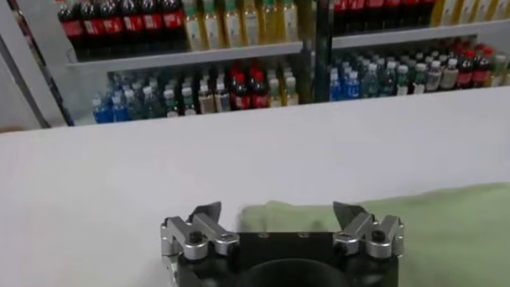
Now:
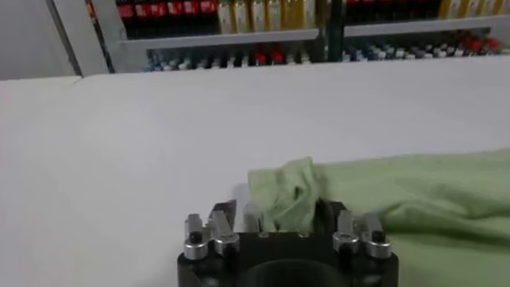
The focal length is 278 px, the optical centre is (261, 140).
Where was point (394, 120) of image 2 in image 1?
[477, 223]
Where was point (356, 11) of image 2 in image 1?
[344, 20]
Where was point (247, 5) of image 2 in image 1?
[219, 17]
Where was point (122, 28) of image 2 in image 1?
[69, 48]
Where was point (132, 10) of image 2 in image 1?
[80, 27]
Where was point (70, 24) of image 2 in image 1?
[11, 42]
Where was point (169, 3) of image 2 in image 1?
[125, 18]
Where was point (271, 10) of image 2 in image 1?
[247, 22]
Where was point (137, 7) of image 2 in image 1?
[86, 23]
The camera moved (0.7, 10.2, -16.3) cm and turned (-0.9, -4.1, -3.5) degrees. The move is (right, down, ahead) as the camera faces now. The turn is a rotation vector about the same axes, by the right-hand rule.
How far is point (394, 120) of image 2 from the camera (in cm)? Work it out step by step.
In image 1: (477, 223)
Lens distortion: small
Without the rotation = (477, 223) rotated by (0.9, 4.1, 3.5) degrees = (504, 237)
Parallax in y = 237 − 120 = 117 px
Pixels from centre = 237 − 140 = 97 px
Depth = (focal length × move down − pixels from centre × move ahead) / parallax = (278 × 10.2 − 97 × (-16.3)) / 117 = (2835.6 − (-1581.1)) / 117 = 4416.7 / 117 = 37.7 cm
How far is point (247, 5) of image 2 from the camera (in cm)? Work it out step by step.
In image 1: (219, 17)
Lens distortion: small
Without the rotation = (219, 17) rotated by (0.9, 4.1, 3.5) degrees = (247, 11)
Parallax in y = 11 − 5 = 6 px, too small to triangulate
Depth ≈ 117.8 cm
